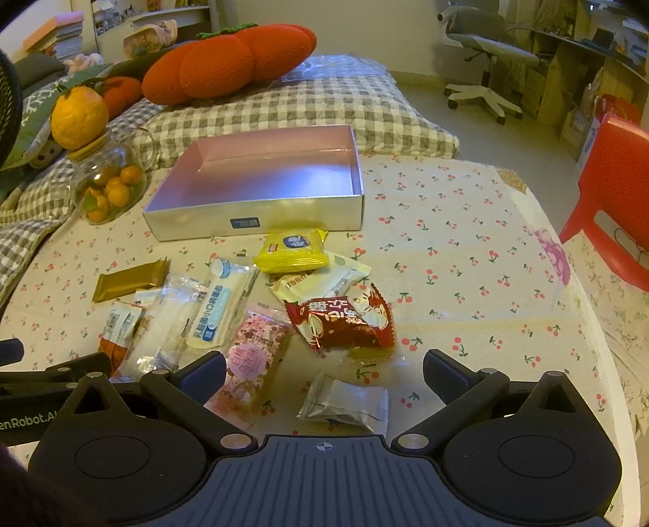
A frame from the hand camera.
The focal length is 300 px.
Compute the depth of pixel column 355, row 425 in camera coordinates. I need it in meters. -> 0.196 meters from the camera.
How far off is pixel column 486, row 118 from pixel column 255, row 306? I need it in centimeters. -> Just about 190.3 centimeters.
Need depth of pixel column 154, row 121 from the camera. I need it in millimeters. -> Depth: 455 millimeters.
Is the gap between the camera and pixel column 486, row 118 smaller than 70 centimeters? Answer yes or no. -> No.
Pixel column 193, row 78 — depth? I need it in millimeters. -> The camera is 390 millimeters from pixel column 193, row 78.
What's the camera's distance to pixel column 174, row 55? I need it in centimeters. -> I'd estimate 39.2 centimeters.
